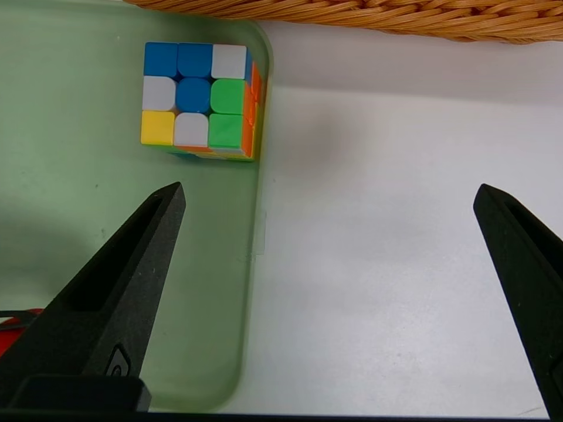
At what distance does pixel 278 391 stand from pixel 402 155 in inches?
7.28

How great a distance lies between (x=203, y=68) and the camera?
0.675 ft

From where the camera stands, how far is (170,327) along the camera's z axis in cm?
26.6

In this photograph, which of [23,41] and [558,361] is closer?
[558,361]

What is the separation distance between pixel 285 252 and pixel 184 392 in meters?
0.120

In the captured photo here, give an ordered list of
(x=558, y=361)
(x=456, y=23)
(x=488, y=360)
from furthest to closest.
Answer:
(x=488, y=360), (x=456, y=23), (x=558, y=361)

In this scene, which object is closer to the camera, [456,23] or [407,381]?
[456,23]

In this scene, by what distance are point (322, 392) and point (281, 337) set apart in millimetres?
47

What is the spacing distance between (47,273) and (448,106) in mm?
303

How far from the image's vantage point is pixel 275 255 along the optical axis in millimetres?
264

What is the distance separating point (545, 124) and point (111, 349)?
0.298m

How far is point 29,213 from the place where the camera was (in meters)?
0.272

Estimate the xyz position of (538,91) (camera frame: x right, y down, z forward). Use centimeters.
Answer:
(18.0, -8.4, 26.0)

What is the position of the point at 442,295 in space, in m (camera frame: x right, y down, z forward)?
(0.111, 0.059, 0.258)

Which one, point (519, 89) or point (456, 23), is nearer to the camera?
point (456, 23)

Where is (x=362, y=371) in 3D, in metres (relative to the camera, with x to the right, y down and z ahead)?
(0.056, 0.110, 0.259)

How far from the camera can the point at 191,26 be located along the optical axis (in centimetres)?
27.0

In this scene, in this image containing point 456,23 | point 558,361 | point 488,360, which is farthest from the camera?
point 488,360

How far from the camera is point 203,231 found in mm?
266

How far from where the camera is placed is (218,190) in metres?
0.267

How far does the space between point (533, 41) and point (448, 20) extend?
4.69 inches

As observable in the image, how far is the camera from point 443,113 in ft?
0.860

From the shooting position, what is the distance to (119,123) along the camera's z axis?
0.270 metres
